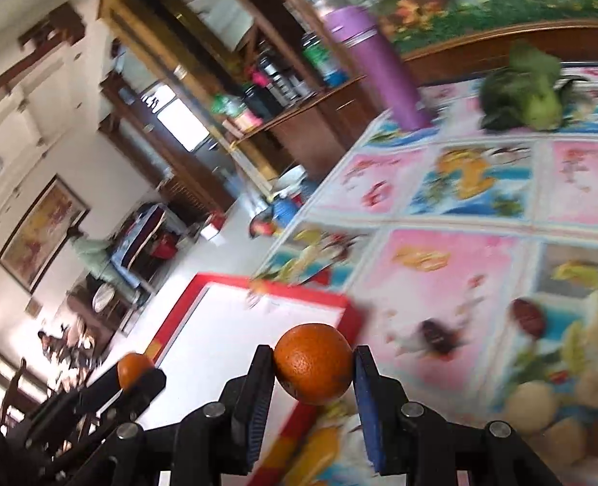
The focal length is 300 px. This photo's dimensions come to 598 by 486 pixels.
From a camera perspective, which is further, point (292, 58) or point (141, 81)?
point (141, 81)

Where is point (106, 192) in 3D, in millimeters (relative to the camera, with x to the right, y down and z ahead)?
(-3225, -941, 4205)

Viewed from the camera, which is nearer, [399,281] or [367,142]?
[399,281]

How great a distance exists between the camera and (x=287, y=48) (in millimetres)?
1308

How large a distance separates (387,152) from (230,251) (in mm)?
2413

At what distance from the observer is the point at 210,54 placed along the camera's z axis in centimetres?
180.2

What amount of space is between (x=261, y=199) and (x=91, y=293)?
329.5 centimetres

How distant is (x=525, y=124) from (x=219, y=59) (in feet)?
7.118

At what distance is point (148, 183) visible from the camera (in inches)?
183.72

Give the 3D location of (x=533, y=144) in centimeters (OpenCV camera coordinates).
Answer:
(24.7, -11.5, 23.2)

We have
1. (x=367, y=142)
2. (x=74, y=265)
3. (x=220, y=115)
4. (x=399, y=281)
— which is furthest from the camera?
(x=74, y=265)

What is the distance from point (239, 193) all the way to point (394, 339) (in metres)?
3.998

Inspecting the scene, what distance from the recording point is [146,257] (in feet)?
12.641

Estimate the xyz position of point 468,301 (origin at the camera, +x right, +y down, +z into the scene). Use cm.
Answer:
(11.7, 3.8, 17.8)

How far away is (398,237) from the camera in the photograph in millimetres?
271

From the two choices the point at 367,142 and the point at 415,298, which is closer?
the point at 415,298

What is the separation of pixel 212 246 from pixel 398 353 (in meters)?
3.112

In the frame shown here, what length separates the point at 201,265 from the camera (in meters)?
2.966

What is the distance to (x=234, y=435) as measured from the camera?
0.218 ft

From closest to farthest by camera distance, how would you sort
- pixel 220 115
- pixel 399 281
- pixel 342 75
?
1. pixel 399 281
2. pixel 342 75
3. pixel 220 115

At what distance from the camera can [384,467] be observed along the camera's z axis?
0.056m

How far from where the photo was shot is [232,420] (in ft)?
0.232

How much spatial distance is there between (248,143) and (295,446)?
2.082 meters
